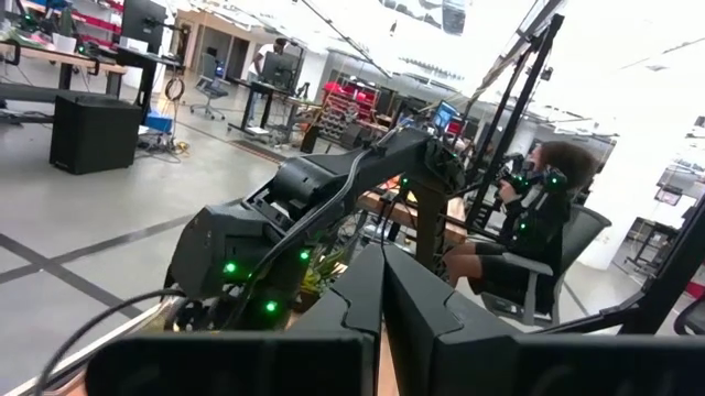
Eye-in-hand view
camera range gap the surface at 183,162 over the chair seen at 583,233 (metres)	2.11
Euclidean distance the chair seen at 583,233 to the surface at 183,162 (metres)	3.71
viewer distance to the surface at 41,41 (metres)	2.57
the surface at 193,53 depth (metres)	5.08
